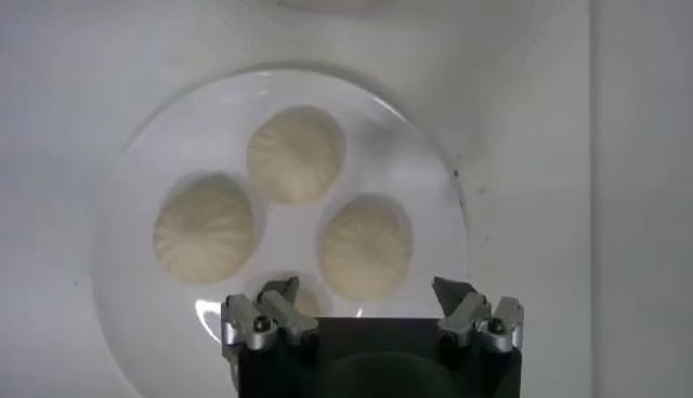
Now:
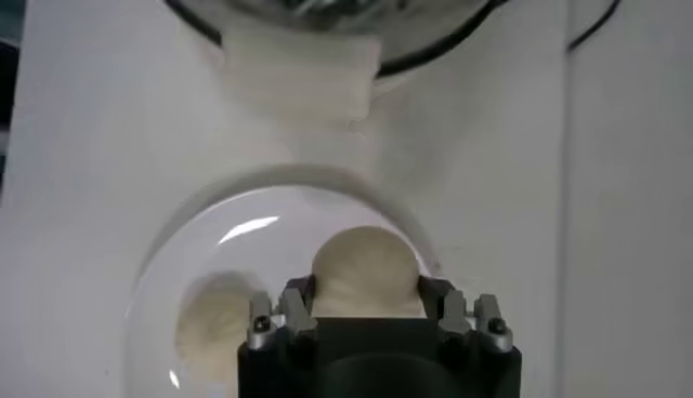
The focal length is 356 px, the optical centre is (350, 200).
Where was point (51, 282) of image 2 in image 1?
out of view
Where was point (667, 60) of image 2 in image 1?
out of view
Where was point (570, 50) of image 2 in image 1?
out of view
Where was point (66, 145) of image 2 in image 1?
out of view
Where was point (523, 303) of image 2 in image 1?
[601, 206]
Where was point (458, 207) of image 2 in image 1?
[508, 85]
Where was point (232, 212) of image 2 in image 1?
[216, 96]
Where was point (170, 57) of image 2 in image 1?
out of view
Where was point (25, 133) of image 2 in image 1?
out of view
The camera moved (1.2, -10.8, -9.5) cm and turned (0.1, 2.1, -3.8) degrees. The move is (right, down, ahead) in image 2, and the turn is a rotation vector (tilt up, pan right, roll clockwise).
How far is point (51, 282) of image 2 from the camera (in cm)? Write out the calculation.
Same point in image 1: out of view, so can't triangulate
Estimated depth: about 36.5 cm
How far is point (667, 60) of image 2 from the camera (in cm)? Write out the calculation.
Same point in image 1: out of view, so can't triangulate
Estimated depth: about 32.1 cm
